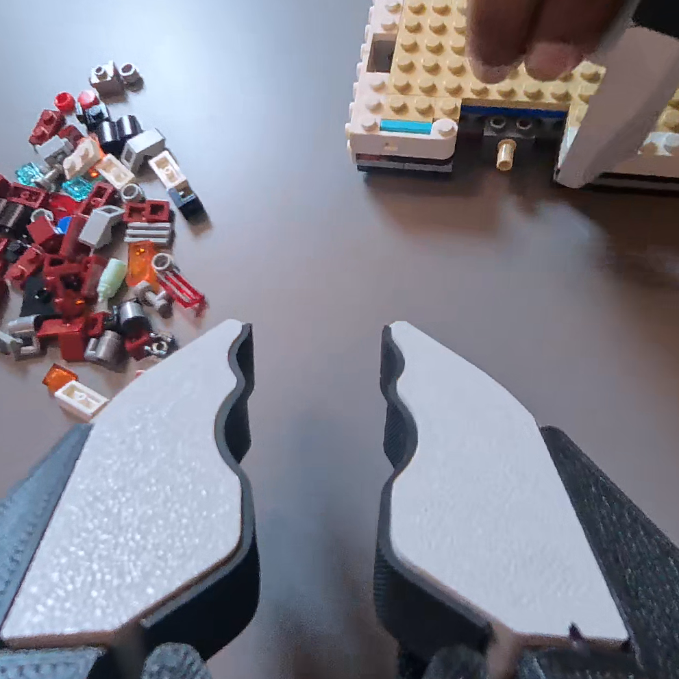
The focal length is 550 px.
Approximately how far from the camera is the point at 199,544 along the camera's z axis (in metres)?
0.071

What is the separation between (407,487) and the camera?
81mm

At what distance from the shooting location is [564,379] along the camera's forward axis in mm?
165

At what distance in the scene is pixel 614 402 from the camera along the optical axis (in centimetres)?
16.0

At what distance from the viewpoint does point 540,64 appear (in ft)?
0.475

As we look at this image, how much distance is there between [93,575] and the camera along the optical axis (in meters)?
0.066

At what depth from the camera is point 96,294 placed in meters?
0.191

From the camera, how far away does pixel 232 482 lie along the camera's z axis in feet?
0.265

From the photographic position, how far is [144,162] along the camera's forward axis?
21.3cm
